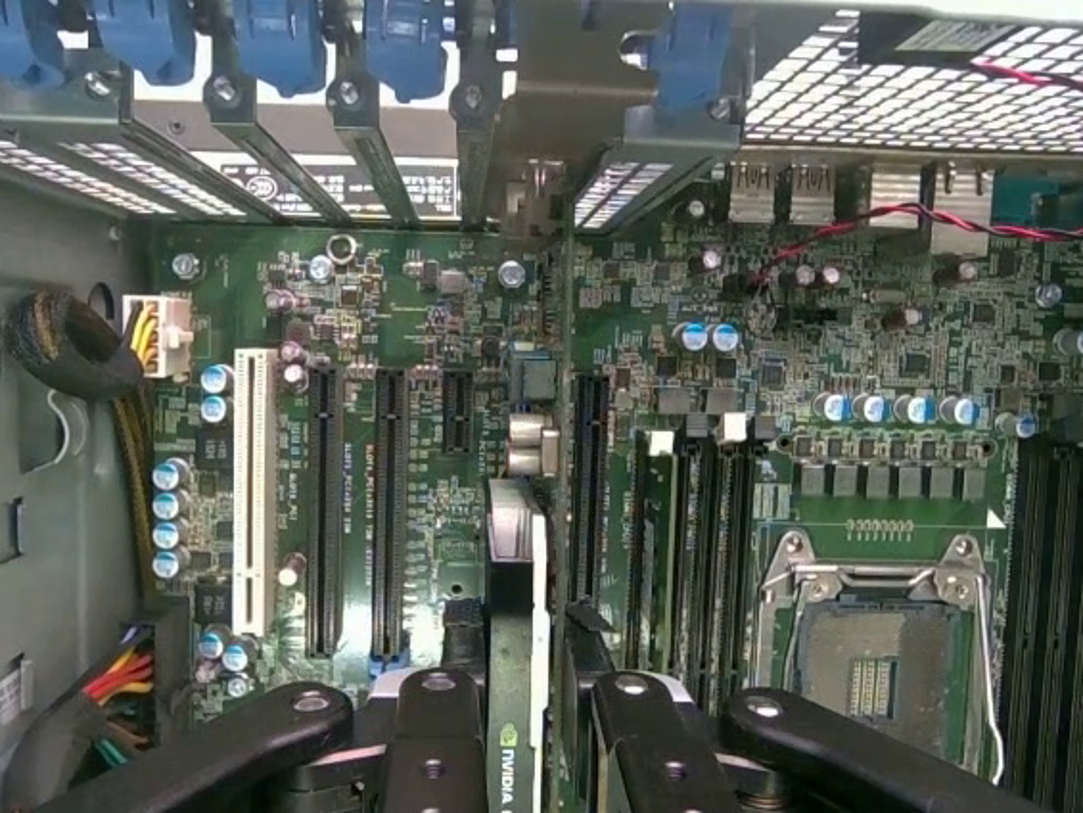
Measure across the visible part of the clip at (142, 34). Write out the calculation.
Real size ~ 1.3 cm
Edges: (98, 34), (194, 34)
Apparent size = 194 - 98 = 96 px
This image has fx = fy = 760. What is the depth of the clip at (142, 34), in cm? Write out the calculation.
Distance = focal length * real size / apparent size = 760 * 1.3 / 96 = 10.3 cm
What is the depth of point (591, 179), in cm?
15.3
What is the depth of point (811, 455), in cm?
23.9
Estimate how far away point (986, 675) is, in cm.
24.3
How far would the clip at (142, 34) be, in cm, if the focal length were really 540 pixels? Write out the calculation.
Distance = focal length * real size / apparent size = 540 * 1.3 / 96 = 7.3 cm
